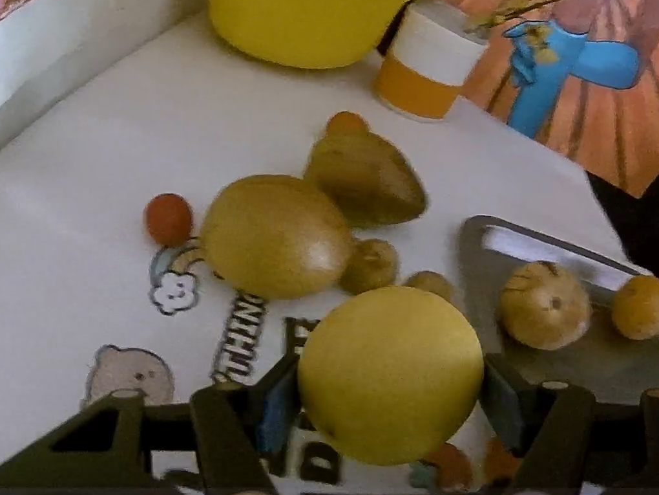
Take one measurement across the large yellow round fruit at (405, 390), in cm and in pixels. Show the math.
Physical size ~ 4.8 cm
Edge pixels: (334, 309), (448, 438)
Apparent size = sqrt((448 - 334)**2 + (438 - 309)**2) = 172 px
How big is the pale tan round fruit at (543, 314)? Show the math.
Physical size ~ 4.7 cm
Edge pixels: (535, 348), (556, 264)
Apparent size = sqrt((556 - 535)**2 + (348 - 264)**2) = 87 px
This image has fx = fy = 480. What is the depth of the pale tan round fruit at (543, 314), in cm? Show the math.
Distance = focal length * physical size / apparent size = 480 * 4.7 / 87 = 25.9 cm
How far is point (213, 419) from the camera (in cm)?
8.6
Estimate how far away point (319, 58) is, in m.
0.39
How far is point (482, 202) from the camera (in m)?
0.38
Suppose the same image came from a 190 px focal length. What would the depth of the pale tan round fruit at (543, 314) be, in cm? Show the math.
Distance = focal length * physical size / apparent size = 190 * 4.7 / 87 = 10.3 cm
